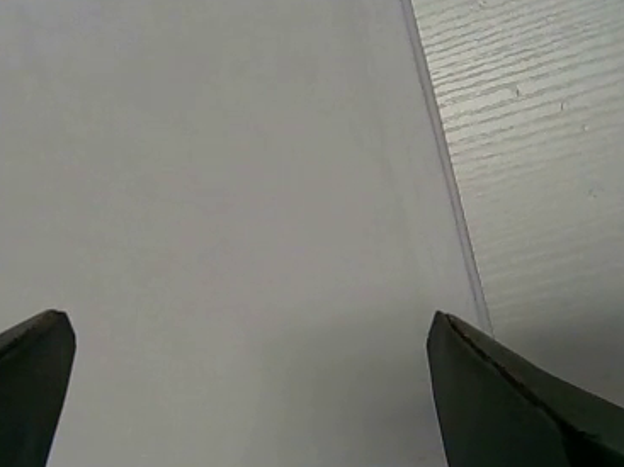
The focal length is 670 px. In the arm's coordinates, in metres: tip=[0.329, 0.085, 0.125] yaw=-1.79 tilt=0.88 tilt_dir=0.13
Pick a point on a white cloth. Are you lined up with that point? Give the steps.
White cloth: pixel (72, 129)
Where the gripper would land if it went straight down: (377, 280)
Offset right in the image ≈ -0.140 m
Offset up in the image ≈ 0.062 m
Image right, in the arm's axes = (cos(yaw), sin(yaw)) = (cos(-1.79), sin(-1.79)) = (-0.217, -0.976)
Image up, in the arm's axes = (-sin(yaw), cos(yaw)) = (0.976, -0.217)
Move = offset right × image right + offset up × image up = -0.140 × (-0.217, -0.976) + 0.062 × (0.976, -0.217) = (0.091, 0.123) m
Target = tip + move = (0.329, 0.085) + (0.091, 0.123) = (0.420, 0.208) m
Length of the move = √(0.091² + 0.123²) = 0.153 m
Lined up (within 0.02 m)? 0.153 ≥ 0.02, so no
